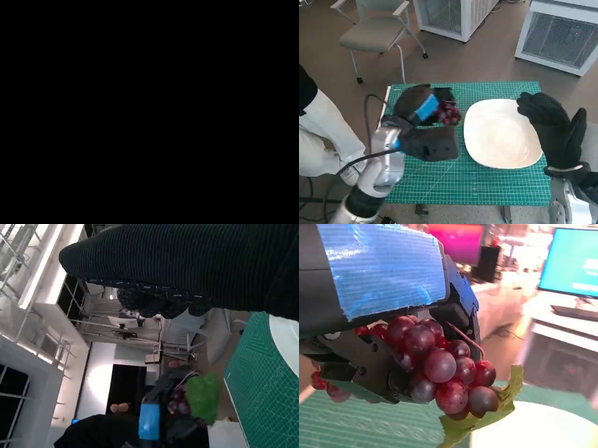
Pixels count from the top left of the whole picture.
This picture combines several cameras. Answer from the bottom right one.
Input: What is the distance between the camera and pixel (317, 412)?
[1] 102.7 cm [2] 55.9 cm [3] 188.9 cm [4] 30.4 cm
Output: [4]
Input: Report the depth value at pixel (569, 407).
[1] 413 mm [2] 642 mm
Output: [1]
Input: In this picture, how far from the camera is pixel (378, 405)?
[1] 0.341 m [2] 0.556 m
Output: [1]
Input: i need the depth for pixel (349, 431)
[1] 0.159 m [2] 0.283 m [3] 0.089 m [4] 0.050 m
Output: [2]
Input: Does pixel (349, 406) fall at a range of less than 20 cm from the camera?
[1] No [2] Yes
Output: [1]
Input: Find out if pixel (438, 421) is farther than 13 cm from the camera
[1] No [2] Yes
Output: [2]
